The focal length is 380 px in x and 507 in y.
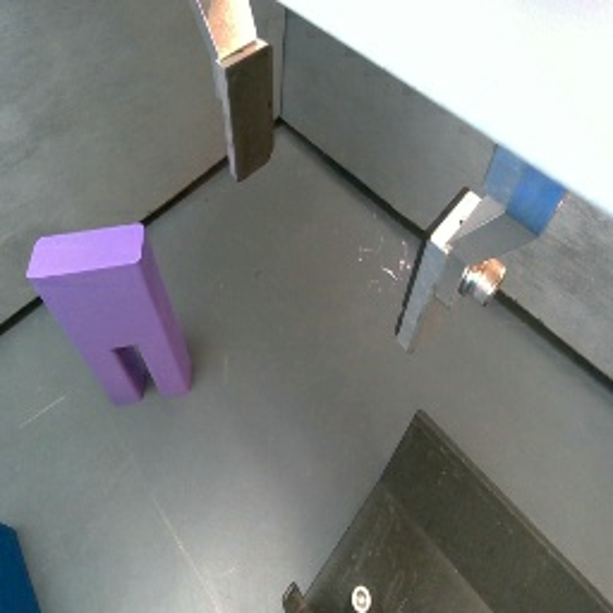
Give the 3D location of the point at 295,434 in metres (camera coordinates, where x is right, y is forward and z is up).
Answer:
(-0.002, 0.242, -0.061)

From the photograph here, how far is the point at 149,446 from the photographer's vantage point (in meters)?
0.24

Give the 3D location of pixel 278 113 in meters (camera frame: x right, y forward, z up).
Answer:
(-0.021, 0.387, 0.152)

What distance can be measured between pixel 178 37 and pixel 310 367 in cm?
25.0

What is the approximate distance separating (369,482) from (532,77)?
0.20m

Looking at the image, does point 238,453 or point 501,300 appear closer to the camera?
point 238,453

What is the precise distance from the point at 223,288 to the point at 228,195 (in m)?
0.08

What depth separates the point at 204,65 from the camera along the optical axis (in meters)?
0.34

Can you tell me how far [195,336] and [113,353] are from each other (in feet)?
0.22

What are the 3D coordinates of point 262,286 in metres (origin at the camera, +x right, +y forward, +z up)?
(-0.029, 0.298, 0.014)

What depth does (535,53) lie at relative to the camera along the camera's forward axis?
0.198 ft

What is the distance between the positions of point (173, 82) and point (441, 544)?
33.6 centimetres

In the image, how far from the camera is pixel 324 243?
31.8 cm

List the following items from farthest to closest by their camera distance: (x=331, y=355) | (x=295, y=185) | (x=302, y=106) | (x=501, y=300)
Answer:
(x=302, y=106) → (x=295, y=185) → (x=501, y=300) → (x=331, y=355)

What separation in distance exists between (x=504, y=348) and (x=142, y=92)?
327 millimetres

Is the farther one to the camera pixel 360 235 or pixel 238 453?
pixel 360 235

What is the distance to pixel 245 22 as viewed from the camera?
0.428 ft

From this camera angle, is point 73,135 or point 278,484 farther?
point 73,135

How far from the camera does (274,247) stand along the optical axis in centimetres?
31.6

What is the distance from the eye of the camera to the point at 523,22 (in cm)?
6.1

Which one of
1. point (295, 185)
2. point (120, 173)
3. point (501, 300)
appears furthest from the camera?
point (295, 185)

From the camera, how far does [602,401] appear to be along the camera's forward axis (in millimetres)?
251

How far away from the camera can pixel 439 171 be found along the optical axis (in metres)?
0.30
